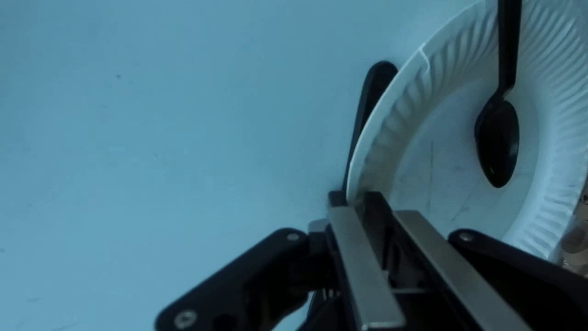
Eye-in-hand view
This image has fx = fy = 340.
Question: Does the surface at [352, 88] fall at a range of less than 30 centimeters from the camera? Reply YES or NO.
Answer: YES

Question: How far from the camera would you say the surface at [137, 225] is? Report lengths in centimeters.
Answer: around 13.4 centimeters

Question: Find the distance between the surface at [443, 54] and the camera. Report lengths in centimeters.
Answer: around 14.6 centimeters

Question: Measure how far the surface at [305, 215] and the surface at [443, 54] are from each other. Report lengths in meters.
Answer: around 0.097 meters

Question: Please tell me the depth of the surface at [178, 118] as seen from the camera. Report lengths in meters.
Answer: around 0.128 meters

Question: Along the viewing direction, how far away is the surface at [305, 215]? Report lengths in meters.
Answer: around 0.168 meters

